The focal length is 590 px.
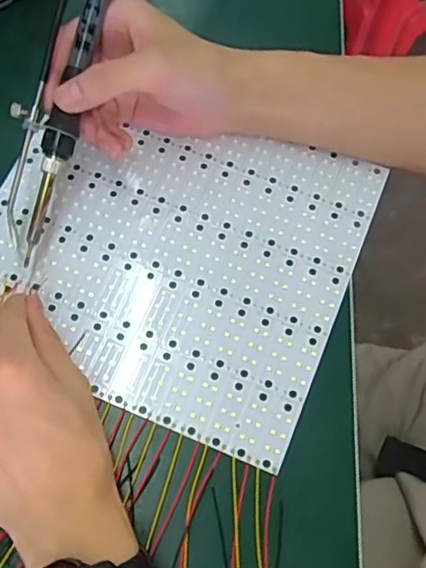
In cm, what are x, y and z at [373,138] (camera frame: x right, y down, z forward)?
(10.4, -9.4, 41.4)

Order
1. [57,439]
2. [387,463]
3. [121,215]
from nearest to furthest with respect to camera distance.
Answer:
[57,439], [121,215], [387,463]

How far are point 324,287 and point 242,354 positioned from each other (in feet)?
0.24

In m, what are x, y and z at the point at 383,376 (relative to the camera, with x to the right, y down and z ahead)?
(0.151, 0.085, 0.540)

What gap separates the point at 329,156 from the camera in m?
0.43

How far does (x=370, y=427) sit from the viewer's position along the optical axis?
522 mm

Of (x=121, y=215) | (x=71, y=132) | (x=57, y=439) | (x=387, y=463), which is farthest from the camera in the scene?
(x=387, y=463)

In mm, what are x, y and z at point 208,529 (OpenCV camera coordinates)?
(-3, 142, 329)

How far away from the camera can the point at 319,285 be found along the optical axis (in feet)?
1.29

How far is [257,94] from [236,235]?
89 mm

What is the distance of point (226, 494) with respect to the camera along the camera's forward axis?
0.34 metres

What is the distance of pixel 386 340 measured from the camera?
121.2cm

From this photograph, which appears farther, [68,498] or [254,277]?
[254,277]

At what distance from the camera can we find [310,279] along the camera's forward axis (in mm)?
395

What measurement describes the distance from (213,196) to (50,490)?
226mm

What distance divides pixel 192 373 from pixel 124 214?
4.66 inches

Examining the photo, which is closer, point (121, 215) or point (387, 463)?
point (121, 215)

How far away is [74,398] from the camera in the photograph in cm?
29.1

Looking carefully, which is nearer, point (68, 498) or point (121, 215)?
point (68, 498)

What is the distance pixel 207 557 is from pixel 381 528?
19.2cm

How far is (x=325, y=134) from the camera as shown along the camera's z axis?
0.42 m

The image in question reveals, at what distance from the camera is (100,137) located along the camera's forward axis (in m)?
0.38

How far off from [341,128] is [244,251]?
0.10 metres
